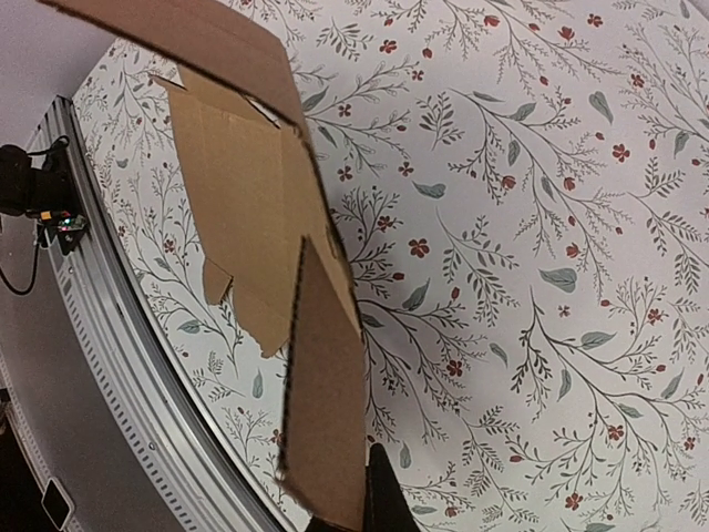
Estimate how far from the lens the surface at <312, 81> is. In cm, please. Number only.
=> 34.5
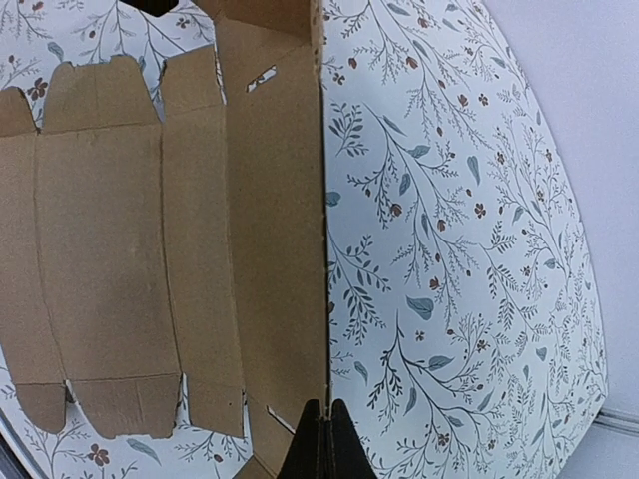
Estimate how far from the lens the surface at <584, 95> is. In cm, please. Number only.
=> 34.5
